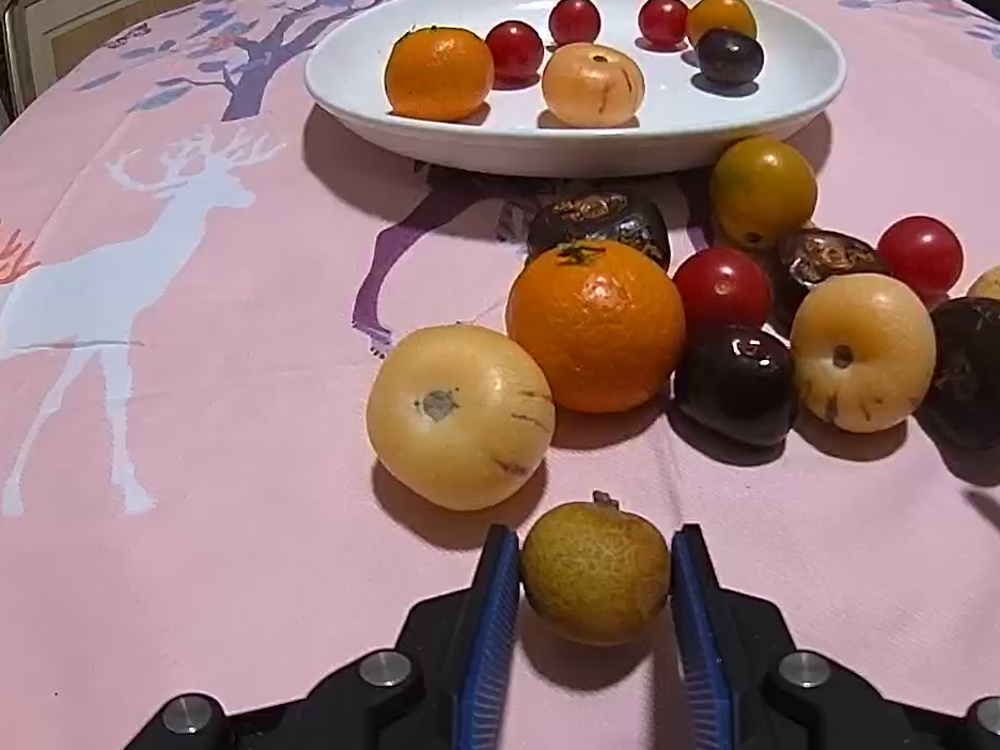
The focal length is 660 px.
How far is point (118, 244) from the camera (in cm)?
22.5
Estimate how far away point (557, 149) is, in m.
0.203
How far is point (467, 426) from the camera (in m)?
0.133
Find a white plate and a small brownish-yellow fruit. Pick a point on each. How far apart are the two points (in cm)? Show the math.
White plate: at (430, 134), depth: about 20.4 cm
Small brownish-yellow fruit: at (593, 574), depth: about 11.1 cm
Gap across the image: about 12.9 cm
Depth gap = 20.4 - 11.1 = 9.3 cm
Total distance = sqrt(gap across the image^2 + depth gap^2) = sqrt(12.9^2 + 9.3^2) = 15.9 cm
